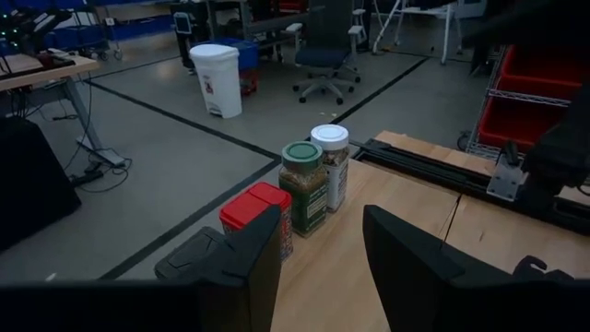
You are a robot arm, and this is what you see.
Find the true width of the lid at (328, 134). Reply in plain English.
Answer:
The width of the lid at (328, 134) is 43 millimeters.
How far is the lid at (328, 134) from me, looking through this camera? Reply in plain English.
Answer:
The estimated depth of the lid at (328, 134) from the camera is 350 millimeters.
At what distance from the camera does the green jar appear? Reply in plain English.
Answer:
Looking through the camera, the green jar is about 314 millimeters away.
